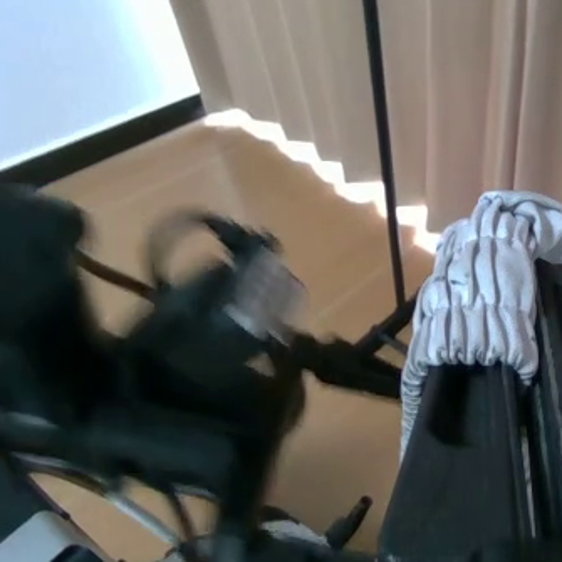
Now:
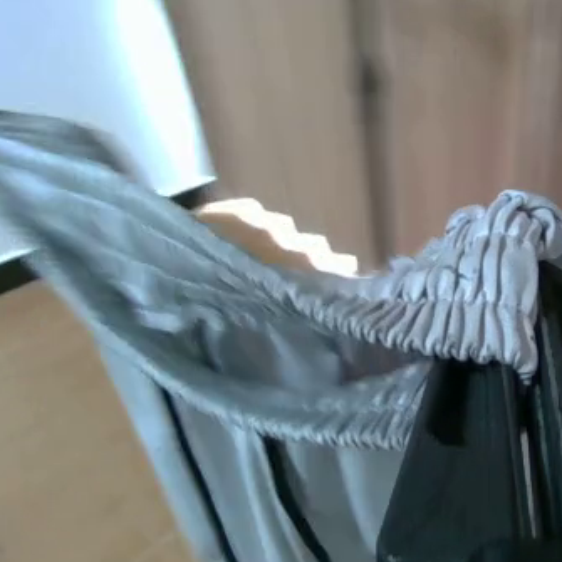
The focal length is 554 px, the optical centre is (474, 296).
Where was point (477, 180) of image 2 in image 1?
[466, 63]
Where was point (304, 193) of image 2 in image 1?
[292, 96]
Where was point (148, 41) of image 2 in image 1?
out of view
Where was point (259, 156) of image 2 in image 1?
[244, 59]
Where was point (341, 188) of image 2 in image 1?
[330, 86]
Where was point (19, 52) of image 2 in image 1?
out of view
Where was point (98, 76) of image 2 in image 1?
out of view
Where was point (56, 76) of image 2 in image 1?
out of view
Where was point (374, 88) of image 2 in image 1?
out of view
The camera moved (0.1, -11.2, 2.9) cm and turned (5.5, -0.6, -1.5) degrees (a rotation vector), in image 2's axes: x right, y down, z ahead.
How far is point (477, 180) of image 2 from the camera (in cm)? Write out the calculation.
Match in image 1: (466, 63)
Lens distortion: small
Without the rotation = (466, 63) rotated by (-5.5, 0.6, 1.5) degrees = (477, 123)
Parallax in y = 123 - 180 = -57 px
Pixels from centre = 123 - 296 = -173 px
Depth = (focal length * move down - pixels from centre * move ahead) / parallax = (554 * (-11.2) - (-173) * 2.9) / (-57) = (-6204.8 - (-501.7)) / (-57) = -5703.1 / (-57) = 100.1 cm
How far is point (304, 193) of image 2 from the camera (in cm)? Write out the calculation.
Match in image 1: (292, 96)
Lens distortion: small
Without the rotation = (292, 96) rotated by (-5.5, 0.6, 1.5) degrees = (308, 150)
Parallax in y = 150 - 193 = -43 px
Pixels from centre = 150 - 296 = -146 px
Depth = (focal length * move down - pixels from centre * move ahead) / parallax = (554 * (-11.2) - (-146) * 2.9) / (-43) = (-6204.8 - (-423.4)) / (-43) = -5781.4 / (-43) = 134.5 cm
